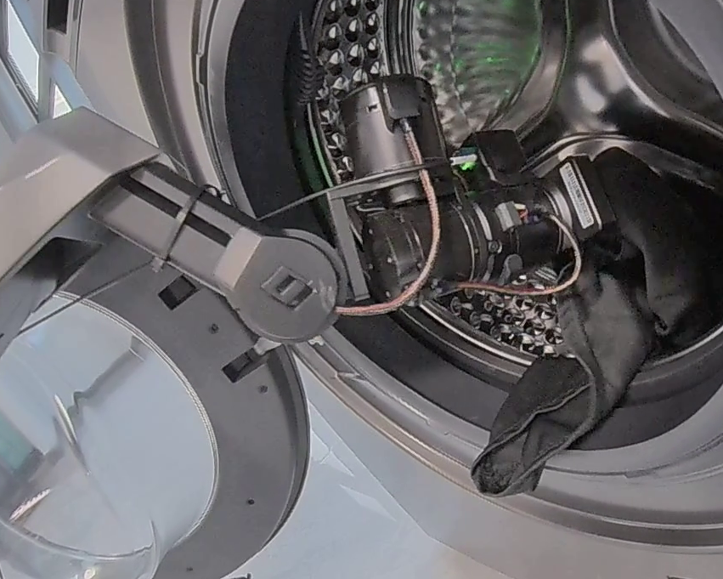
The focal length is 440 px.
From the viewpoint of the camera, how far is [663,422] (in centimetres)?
19.0

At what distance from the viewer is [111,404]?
1.110 ft

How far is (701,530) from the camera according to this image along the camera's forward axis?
0.18 m

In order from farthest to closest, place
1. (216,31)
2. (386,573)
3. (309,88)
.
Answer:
(386,573)
(309,88)
(216,31)

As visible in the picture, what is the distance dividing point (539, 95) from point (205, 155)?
30.7 cm

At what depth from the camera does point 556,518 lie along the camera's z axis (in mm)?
278

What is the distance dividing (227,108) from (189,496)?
337mm

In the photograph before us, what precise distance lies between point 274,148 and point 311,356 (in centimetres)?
18.8

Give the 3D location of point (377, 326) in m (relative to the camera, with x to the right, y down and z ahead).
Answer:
(0.013, 0.030, 0.364)

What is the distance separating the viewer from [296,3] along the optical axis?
0.717ft

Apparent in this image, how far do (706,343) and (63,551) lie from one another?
60.0 cm

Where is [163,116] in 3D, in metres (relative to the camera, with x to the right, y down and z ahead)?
(-0.140, -0.122, 0.300)

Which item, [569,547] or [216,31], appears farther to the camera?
[569,547]

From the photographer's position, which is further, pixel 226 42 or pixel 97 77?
pixel 97 77

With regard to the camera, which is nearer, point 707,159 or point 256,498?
point 707,159

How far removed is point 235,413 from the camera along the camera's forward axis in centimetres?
37.2

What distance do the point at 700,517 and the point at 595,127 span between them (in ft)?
1.14

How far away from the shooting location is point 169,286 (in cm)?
33.5

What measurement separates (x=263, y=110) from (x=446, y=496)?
0.37m

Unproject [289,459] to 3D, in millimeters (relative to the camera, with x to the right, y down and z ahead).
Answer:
(-70, 154, 392)

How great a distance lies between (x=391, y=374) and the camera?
0.34 m

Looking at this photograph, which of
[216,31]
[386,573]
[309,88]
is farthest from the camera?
[386,573]

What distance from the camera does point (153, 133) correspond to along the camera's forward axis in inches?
12.39
